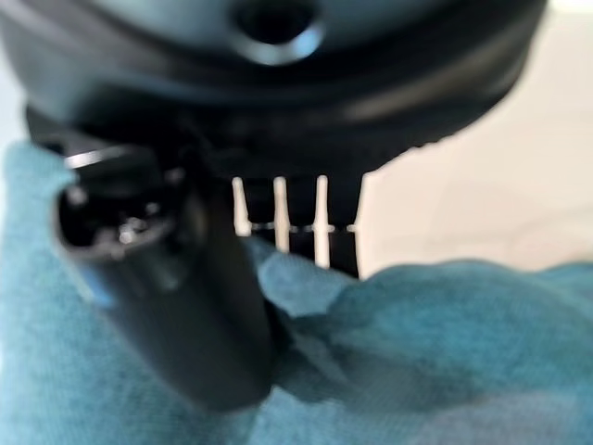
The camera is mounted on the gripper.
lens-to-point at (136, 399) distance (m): 0.085
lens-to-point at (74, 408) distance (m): 0.091
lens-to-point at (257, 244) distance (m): 0.112
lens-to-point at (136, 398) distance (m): 0.085
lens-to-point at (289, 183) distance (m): 0.113
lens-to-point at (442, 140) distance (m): 0.069
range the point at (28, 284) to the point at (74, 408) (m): 0.045
